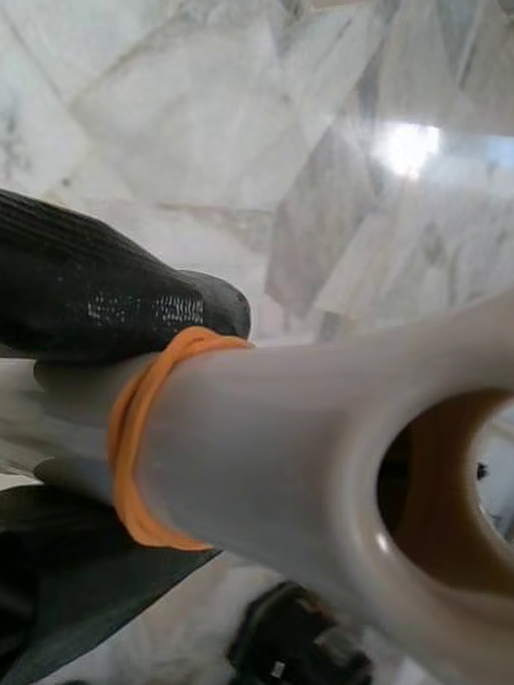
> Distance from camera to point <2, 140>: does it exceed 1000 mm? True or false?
false
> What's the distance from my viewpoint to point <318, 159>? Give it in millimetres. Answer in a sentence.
The depth is 1231 mm.
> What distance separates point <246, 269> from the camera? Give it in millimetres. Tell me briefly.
Approximately 1183 mm.
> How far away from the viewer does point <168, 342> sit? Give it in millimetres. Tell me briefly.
70 mm, roughly.
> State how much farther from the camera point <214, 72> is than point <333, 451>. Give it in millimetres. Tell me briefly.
About 911 mm.
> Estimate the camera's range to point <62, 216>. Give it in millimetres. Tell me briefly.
Depth: 61 mm.
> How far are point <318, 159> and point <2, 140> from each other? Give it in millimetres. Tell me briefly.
Around 684 mm, point to point.
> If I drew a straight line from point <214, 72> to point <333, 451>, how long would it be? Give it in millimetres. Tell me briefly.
Best guess: 1032 mm.
